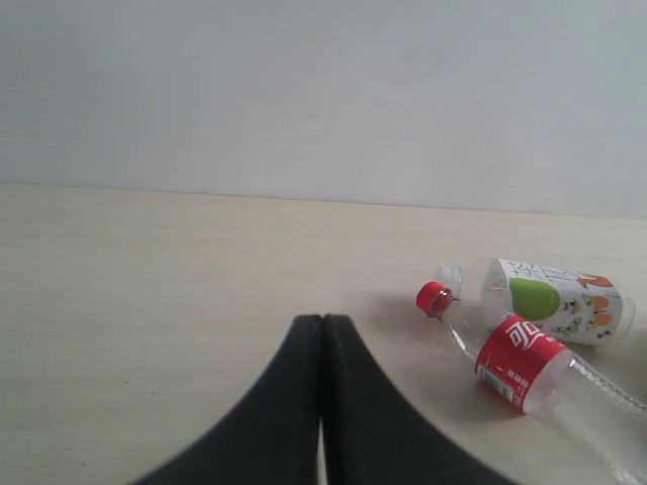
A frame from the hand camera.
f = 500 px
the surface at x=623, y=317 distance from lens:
0.459 meters
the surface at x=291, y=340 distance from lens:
0.101 meters
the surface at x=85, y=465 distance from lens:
0.298 meters
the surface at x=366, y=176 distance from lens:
0.707 meters
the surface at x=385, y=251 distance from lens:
0.603 meters
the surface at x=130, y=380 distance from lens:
0.362 meters
